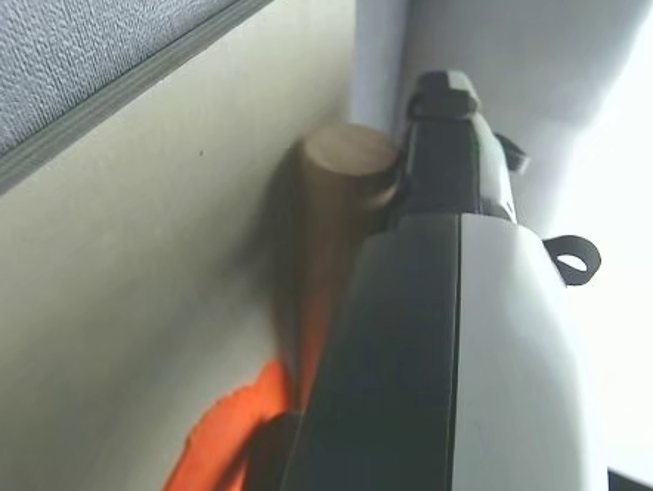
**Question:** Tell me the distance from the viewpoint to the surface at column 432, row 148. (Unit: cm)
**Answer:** The camera is 10.0cm from the surface at column 432, row 148.

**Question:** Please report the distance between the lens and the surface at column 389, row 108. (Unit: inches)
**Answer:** Around 9.8in.

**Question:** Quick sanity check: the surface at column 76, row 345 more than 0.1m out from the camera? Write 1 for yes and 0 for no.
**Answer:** 0

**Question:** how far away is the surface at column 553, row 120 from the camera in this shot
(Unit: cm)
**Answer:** Estimated at 23.9cm.

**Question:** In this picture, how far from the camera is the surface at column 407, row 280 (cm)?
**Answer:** Depth: 7.1cm.

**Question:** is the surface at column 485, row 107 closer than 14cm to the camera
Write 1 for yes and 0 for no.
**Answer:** 0

